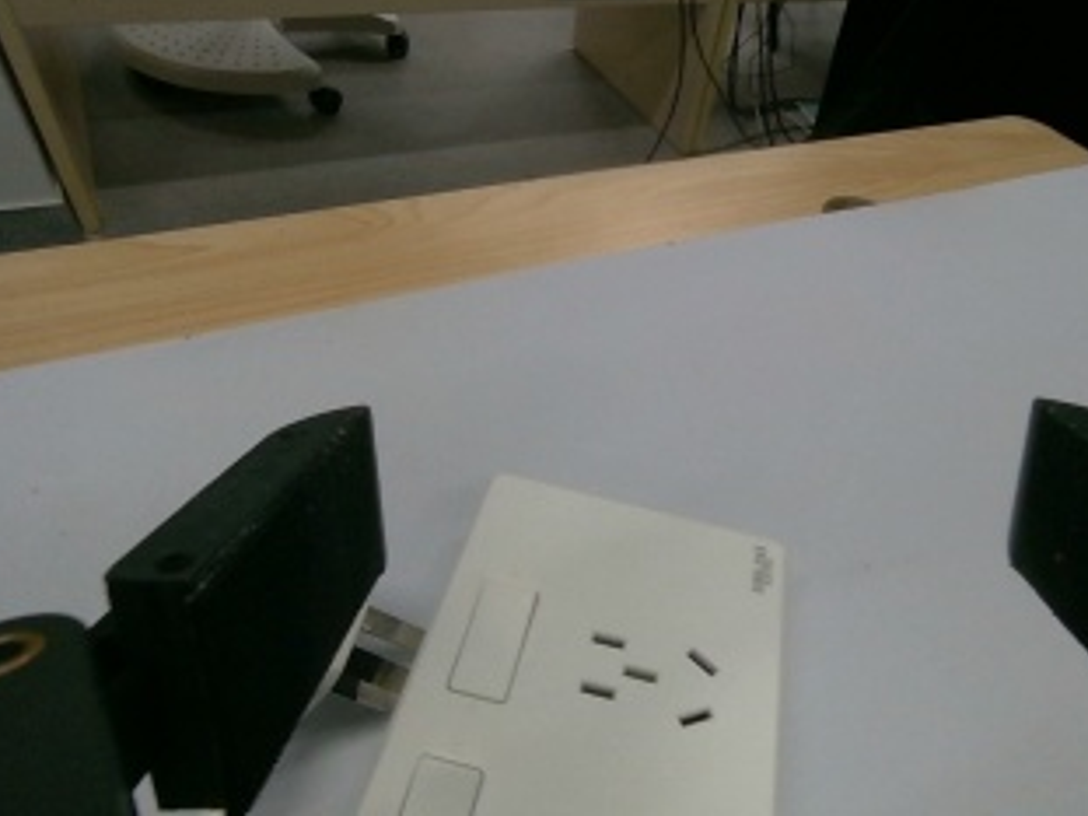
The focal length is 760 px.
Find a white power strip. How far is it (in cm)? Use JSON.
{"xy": [592, 702], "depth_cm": 17.3}
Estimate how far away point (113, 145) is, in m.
1.434
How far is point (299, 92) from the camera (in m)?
1.661
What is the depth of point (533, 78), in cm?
188.2
